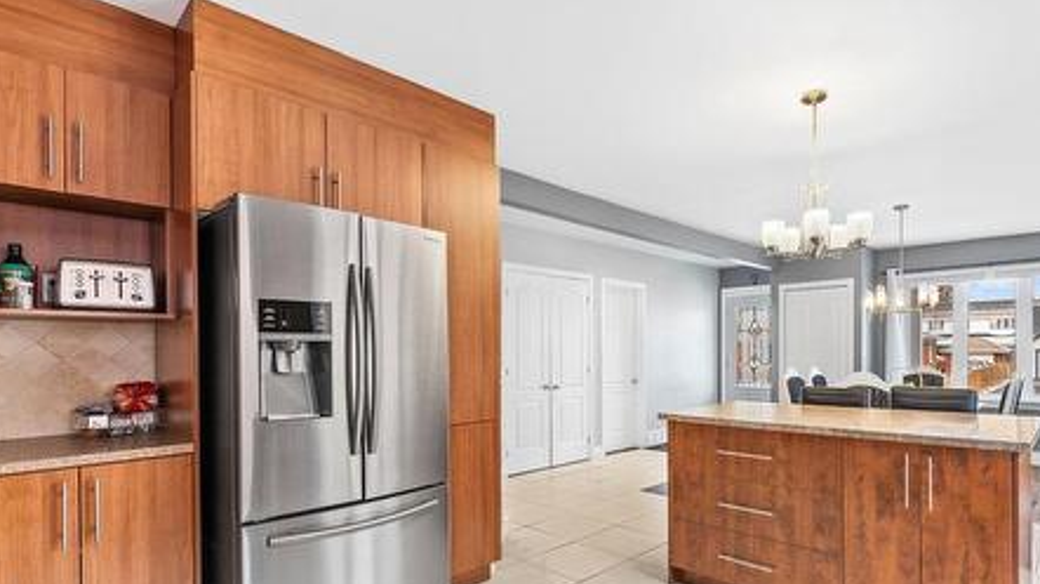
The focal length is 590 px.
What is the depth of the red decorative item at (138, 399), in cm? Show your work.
Edge pixels: (111, 397), (159, 397)
Actual span ≈ 19.6 cm
Span in pixels = 159 - 111 = 48 px
Distance = focal length · actual span / span in pixels = 590 · 19.6 / 48 = 240.9 cm
